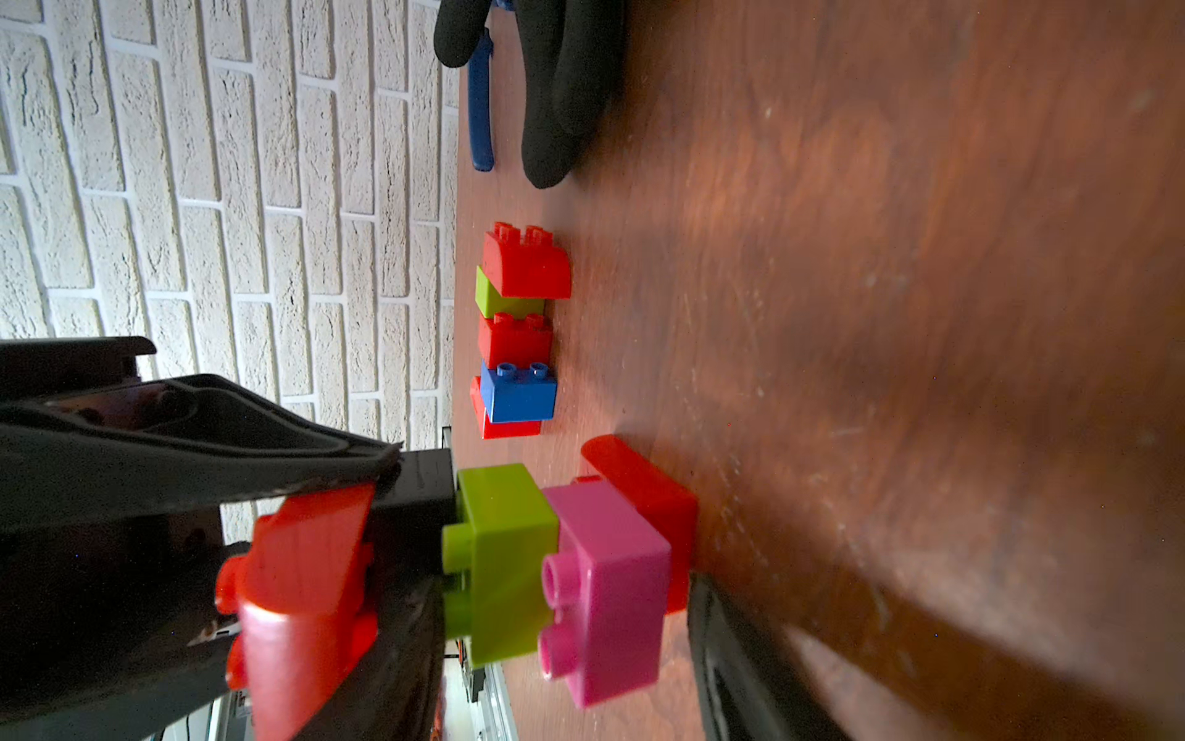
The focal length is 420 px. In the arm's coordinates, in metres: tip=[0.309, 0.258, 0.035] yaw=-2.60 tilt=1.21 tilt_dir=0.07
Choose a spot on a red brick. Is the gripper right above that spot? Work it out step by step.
Red brick: at (646, 494)
Where the gripper would land: (574, 601)
Error right in the picture ≈ -0.007 m, ignoring height (the point only appears right of the landing spot because of the viewpoint)
Error up in the picture ≈ 0.018 m
Picture right, in the arm's axes = (cos(yaw), sin(yaw)) = (cos(-2.60), sin(-2.60)) = (-0.857, -0.516)
Picture up, in the arm's axes = (-sin(yaw), cos(yaw)) = (0.516, -0.857)
Move = error right · picture right + error up · picture up = -0.007 · (-0.857, -0.516) + 0.018 · (0.516, -0.857) = (0.015, -0.012) m
Target = tip + move = (0.309, 0.258) + (0.015, -0.012) = (0.324, 0.246) m
Distance to move = √(0.015² + (-0.012)²) = 0.019 m
Lined up (within 0.02 m)? 0.019 < 0.02, so yes
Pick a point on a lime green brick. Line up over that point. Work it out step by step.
Lime green brick: at (507, 564)
Where the gripper would land: (574, 601)
Error right in the picture ≈ -0.004 m
Error up in the picture ≈ 0.009 m
Picture right, in the arm's axes = (cos(yaw), sin(yaw)) = (cos(-2.60), sin(-2.60)) = (-0.857, -0.516)
Picture up, in the arm's axes = (-sin(yaw), cos(yaw)) = (0.516, -0.857)
Move = error right · picture right + error up · picture up = -0.004 · (-0.857, -0.516) + 0.009 · (0.516, -0.857) = (0.008, -0.006) m
Target = tip + move = (0.309, 0.258) + (0.008, -0.006) = (0.317, 0.252) m
Distance to move = √(0.008² + (-0.006)²) = 0.010 m
Already lined up (within 0.02 m)? 0.010 < 0.02, so yes
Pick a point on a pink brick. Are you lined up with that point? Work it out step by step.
Pink brick: at (608, 590)
Where the gripper would land: (574, 601)
Error right in the picture ≈ 0.014 m
Error up in the picture ≈ 0.009 m
Picture right, in the arm's axes = (cos(yaw), sin(yaw)) = (cos(-2.60), sin(-2.60)) = (-0.857, -0.516)
Picture up, in the arm's axes = (-sin(yaw), cos(yaw)) = (0.516, -0.857)
Move = error right · picture right + error up · picture up = 0.014 · (-0.857, -0.516) + 0.009 · (0.516, -0.857) = (-0.007, -0.015) m
Target = tip + move = (0.309, 0.258) + (-0.007, -0.015) = (0.302, 0.243) m
Distance to move = √((-0.007)² + (-0.015)²) = 0.017 m
Lined up (within 0.02 m)? 0.017 < 0.02, so yes
